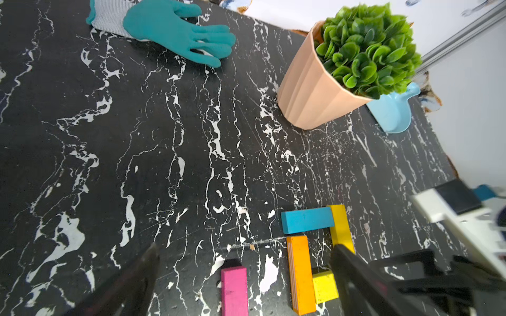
Which way must you shift to be aligned with the pink block at x=234, y=280: left or right? Format: JSON
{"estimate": "left"}
to point at the yellow block at x=324, y=282 how must the gripper move in left right and up down
I need it in inches. Format: JSON Positive means right and down.
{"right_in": 4.3, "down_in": 7.0}
Operator check: the orange block at x=301, y=277 left or right of TCP? Format: JSON
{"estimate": "right"}
Identify whether the teal block at x=299, y=221 is left or right of the gripper in the image. Format: JSON
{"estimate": "right"}
How far ahead of your fingertips is the orange block at x=301, y=277, counting only the way the gripper faces (inches)? Format: JSON
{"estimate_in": 3.2}
depth from camera for the yellow block at x=324, y=282
I need it in inches. Format: JSON
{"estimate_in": 9.9}
depth from camera for the teal block at x=299, y=221
I need it in inches. Format: JSON
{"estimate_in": 10.5}
